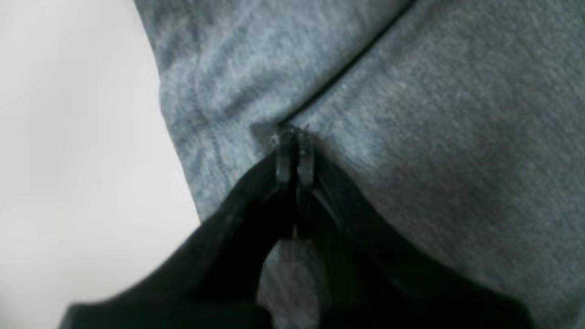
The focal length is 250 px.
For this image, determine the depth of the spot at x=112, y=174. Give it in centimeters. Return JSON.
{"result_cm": 13.0}
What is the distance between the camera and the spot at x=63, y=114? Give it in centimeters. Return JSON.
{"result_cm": 12.6}
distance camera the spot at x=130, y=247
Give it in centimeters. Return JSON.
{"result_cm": 13.5}
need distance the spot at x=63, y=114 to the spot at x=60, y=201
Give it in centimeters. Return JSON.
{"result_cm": 5.0}
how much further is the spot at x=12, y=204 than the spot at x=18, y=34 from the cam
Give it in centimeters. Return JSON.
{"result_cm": 2.6}
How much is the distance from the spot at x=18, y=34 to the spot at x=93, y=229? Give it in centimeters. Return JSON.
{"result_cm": 10.5}
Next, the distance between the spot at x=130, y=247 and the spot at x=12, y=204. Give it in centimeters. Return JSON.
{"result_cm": 8.3}
